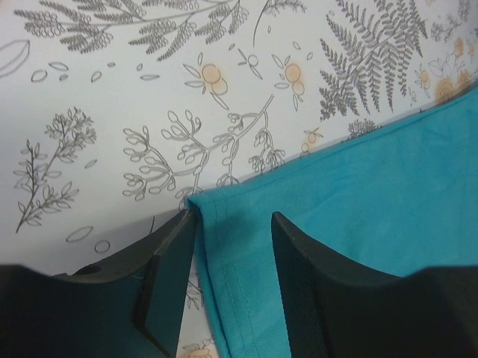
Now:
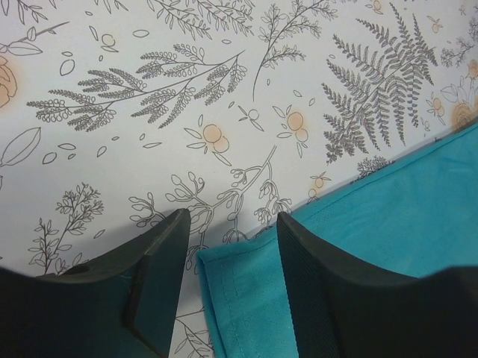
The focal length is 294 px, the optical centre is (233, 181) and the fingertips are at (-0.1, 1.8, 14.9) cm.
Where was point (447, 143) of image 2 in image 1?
[430, 114]
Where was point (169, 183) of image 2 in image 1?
[166, 119]
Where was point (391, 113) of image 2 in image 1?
[383, 79]
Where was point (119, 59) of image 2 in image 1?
out of view
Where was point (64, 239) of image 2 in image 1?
[53, 165]
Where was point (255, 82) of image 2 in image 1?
[256, 27]
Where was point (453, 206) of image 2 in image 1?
[431, 176]
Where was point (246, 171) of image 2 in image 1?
[242, 117]
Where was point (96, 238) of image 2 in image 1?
[88, 168]
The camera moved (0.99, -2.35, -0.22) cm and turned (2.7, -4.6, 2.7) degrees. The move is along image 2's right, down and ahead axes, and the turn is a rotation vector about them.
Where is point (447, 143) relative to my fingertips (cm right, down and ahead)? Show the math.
In image 1: (430, 114)
Lens distortion: small
With the camera's turn undone = (430, 114) rotated by (-2.7, 4.6, -2.7) degrees = (461, 115)
Disparity in y = 115 - 143 = -28 px
Pixels from centre = 115 - 181 = -66 px
Depth = (focal length × move down - pixels from centre × move ahead) / disparity = (294 × (-2.35) - (-66) × (-0.22)) / (-28) = (-690.9 - 14.52) / (-28) = -705.42 / (-28) = 25.2 cm
Right of the camera ≈ 18.6 cm
Down from the camera ≈ -3.3 cm
From the fingertips = (right, down, depth) - fingertips = (18.6, -3.3, 25.2) - (-0.1, 1.8, 14.9) = (18.7, -5.1, 10.3) cm
Would the fingertips close on that exact spot? no
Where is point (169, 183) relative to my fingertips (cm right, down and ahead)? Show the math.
In image 1: (166, 119)
Lens distortion: small
With the camera's turn undone = (166, 119) rotated by (-2.7, 4.6, -2.7) degrees = (188, 137)
Disparity in y = 137 - 183 = -46 px
Pixels from centre = 137 - 181 = -44 px
Depth = (focal length × move down - pixels from centre × move ahead) / disparity = (294 × (-2.35) - (-44) × (-0.22)) / (-46) = (-690.9 - 9.68) / (-46) = -700.58 / (-46) = 15.2 cm
Right of the camera = (x - centre x) × depth / focal length = (169 - 233) × 15.2 / 294 = -3.3 cm
Down from the camera = (y - centre y) × depth / focal length = (183 - 181) × 15.2 / 294 = 0.1 cm
From the fingertips = (right, down, depth) - fingertips = (-3.3, 0.1, 15.2) - (-0.1, 1.8, 14.9) = (-3.2, -1.7, 0.3) cm
Would the fingertips close on that exact spot? maybe
